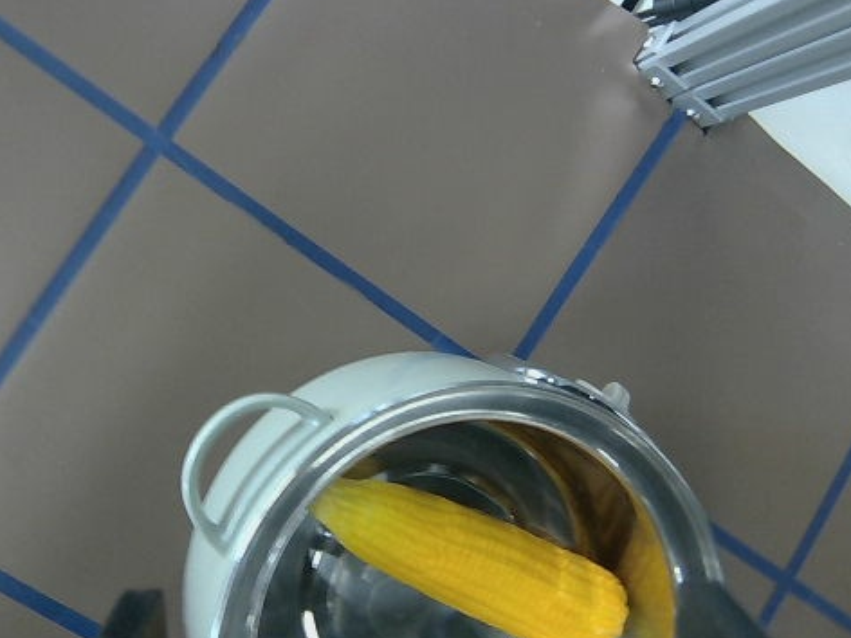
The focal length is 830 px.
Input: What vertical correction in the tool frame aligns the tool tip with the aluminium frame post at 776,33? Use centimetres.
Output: It's 16.8 cm up.
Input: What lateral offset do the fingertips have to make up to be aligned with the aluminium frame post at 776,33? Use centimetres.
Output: Looks like 20.6 cm right.
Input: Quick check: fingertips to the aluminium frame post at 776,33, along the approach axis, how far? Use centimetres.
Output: About 28.3 cm.
